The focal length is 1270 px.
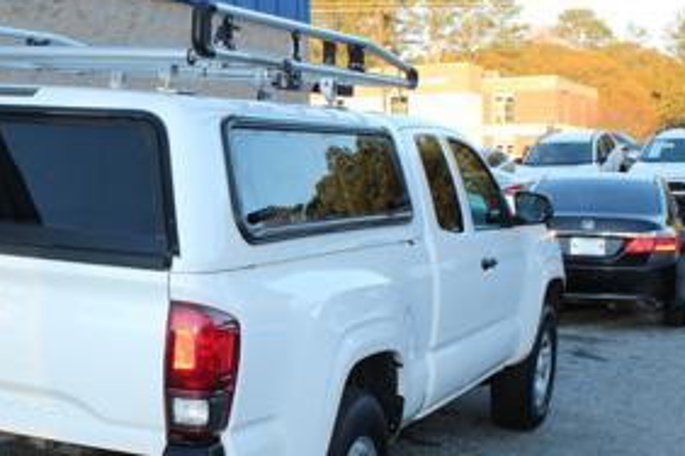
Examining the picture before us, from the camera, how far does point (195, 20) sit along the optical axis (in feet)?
14.9

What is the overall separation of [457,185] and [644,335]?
19.1 feet

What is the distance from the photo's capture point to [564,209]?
1218cm

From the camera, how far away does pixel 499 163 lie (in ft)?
84.7

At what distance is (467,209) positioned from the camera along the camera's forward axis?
21.3 feet

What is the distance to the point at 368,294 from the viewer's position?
4.84m

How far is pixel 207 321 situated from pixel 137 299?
226 millimetres

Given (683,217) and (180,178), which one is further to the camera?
(683,217)

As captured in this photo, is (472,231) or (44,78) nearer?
(472,231)

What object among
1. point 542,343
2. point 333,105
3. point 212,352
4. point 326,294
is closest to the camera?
point 212,352

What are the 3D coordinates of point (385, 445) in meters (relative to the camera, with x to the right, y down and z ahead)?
(0.16, 0.84, 4.99)

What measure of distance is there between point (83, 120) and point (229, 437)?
1162 millimetres

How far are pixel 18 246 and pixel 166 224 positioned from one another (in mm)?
490

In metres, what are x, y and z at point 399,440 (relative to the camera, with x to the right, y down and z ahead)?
(0.32, 1.22, 7.37)

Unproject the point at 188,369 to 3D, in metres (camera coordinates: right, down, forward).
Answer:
(-0.46, 0.42, 3.74)

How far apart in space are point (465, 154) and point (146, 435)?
364 centimetres

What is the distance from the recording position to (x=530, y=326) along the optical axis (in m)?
7.50

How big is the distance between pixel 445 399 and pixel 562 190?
268 inches

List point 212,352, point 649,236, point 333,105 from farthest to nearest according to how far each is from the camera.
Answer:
point 649,236, point 333,105, point 212,352

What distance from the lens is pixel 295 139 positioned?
482 centimetres

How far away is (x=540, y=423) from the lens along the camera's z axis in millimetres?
7930

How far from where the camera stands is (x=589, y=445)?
7545 millimetres
